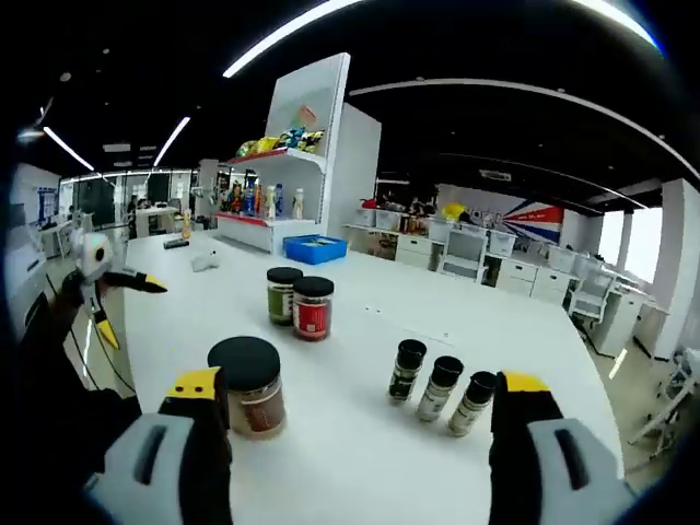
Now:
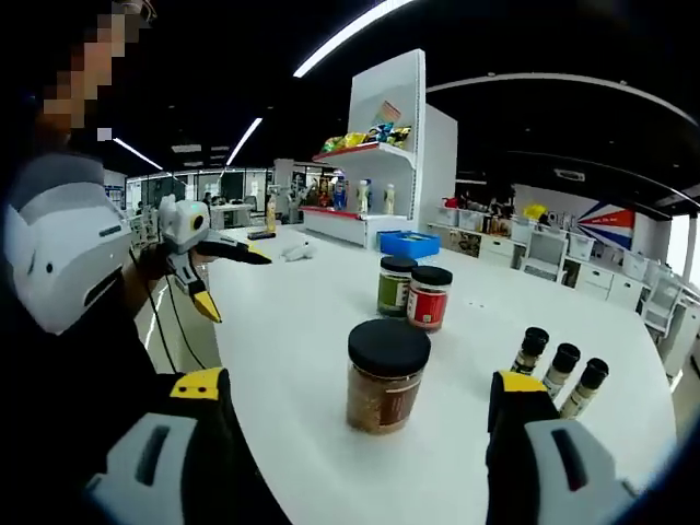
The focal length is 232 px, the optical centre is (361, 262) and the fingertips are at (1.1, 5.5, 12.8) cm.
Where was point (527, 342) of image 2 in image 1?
[401, 356]
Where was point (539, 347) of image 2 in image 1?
[416, 360]
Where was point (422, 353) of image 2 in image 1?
[270, 368]
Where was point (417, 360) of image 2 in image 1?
[265, 374]
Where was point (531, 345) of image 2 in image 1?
[405, 358]
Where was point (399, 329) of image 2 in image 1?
[256, 345]
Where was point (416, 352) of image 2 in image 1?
[264, 367]
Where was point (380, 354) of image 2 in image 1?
[231, 370]
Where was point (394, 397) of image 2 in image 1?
[253, 408]
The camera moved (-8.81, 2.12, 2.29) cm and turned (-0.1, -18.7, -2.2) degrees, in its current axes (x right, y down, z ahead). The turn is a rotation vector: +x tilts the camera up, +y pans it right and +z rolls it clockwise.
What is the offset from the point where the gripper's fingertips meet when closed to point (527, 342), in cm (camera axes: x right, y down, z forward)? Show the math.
In image 1: (401, 356)
Lens distortion: too large to triangulate
Depth ≈ 24.6 cm
Right of the camera ≈ 23.1 cm
Down from the camera ≈ 11.1 cm
Offset = (right, down, depth) − fingertips = (23.1, 11.1, 24.6) − (1.1, 5.5, 12.8) = (22.0, 5.6, 11.8) cm
Is that point where the fingertips would close? no
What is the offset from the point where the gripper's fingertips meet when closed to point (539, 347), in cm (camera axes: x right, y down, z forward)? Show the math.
In image 1: (416, 360)
Lens distortion: too large to triangulate
Depth ≈ 23.1 cm
Right of the camera ≈ 24.5 cm
Down from the camera ≈ 11.6 cm
Offset = (right, down, depth) − fingertips = (24.5, 11.6, 23.1) − (1.1, 5.5, 12.8) = (23.4, 6.1, 10.3) cm
Is that point where the fingertips would close? no
